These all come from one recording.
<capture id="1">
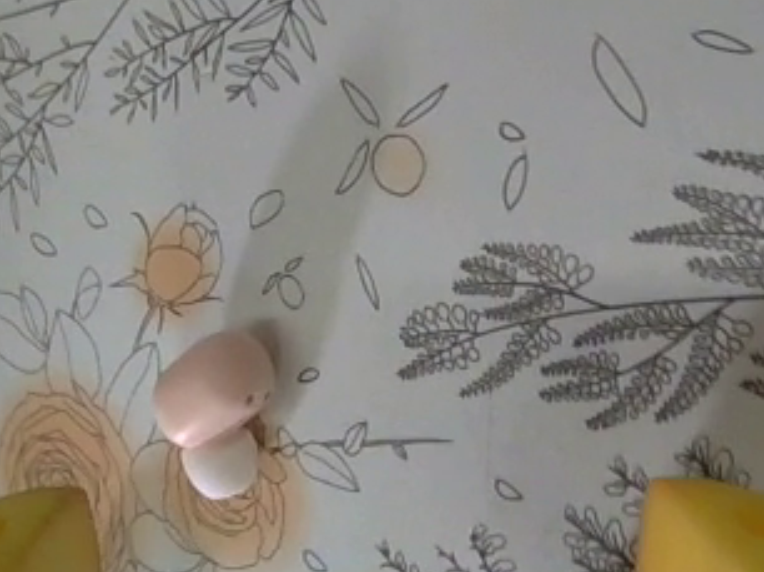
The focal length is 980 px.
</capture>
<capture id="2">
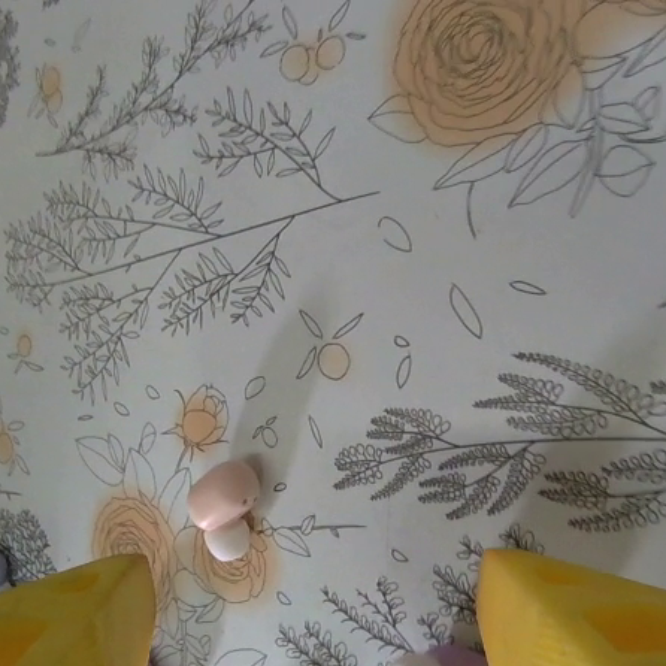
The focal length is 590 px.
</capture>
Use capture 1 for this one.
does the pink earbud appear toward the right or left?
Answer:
left
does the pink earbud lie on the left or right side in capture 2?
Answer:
left
